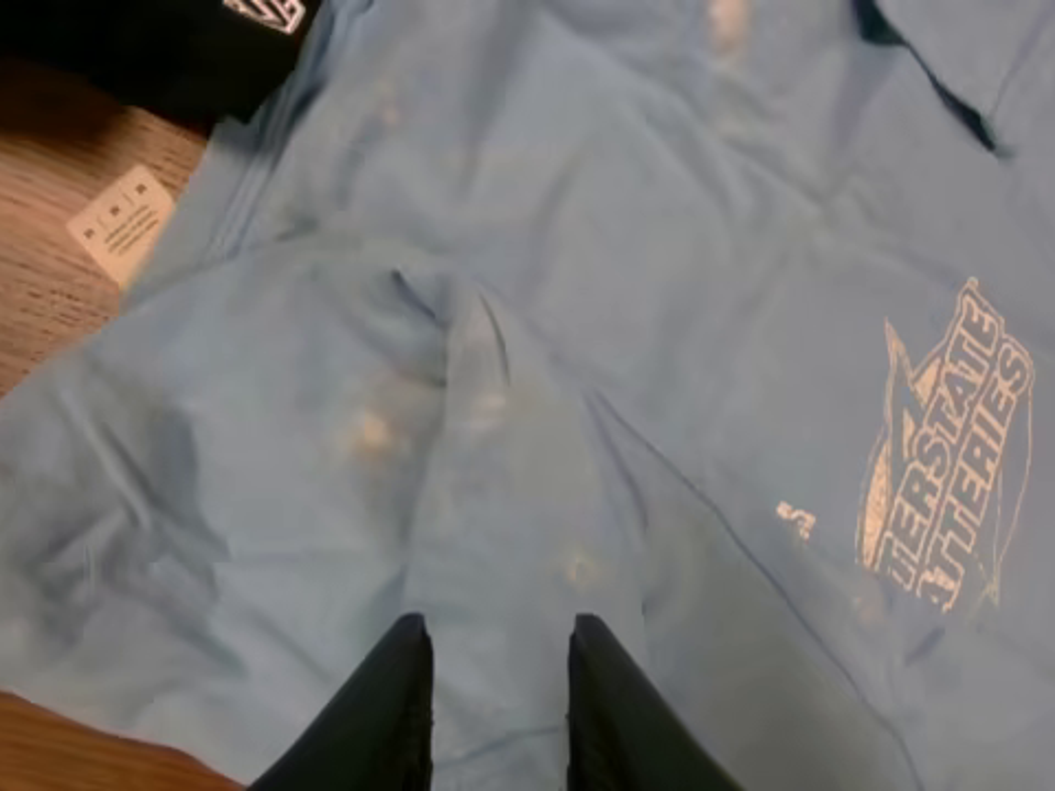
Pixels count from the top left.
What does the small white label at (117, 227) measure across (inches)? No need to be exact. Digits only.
1
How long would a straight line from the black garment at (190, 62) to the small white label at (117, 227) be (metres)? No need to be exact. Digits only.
0.05
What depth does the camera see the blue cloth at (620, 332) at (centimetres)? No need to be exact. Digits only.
21
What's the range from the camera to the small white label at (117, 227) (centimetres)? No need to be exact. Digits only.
19
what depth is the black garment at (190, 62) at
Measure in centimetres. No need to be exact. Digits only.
18
